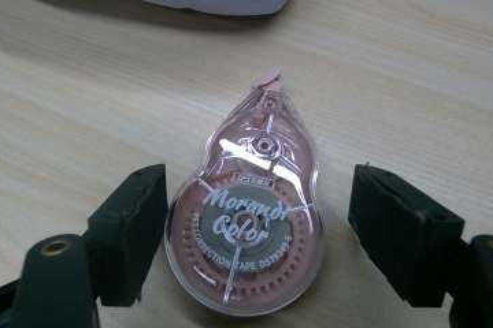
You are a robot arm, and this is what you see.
Operator: What is the longest dimension of the pink correction tape dispenser at pixel (249, 219) in centimetres? Round it.
Robot: 6 cm.
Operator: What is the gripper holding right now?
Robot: Nothing
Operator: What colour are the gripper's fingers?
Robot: Black
Operator: What's the minimum gripper opening that fits around the pink correction tape dispenser at pixel (249, 219) in centimetres? Round it.
Robot: Looks like 4 cm.
Operator: Give me the depth of the pink correction tape dispenser at pixel (249, 219). Report lengths in centimetres. Round it.
Robot: 8 cm, roughly.
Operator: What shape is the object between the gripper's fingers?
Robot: Teardrop or pear shape
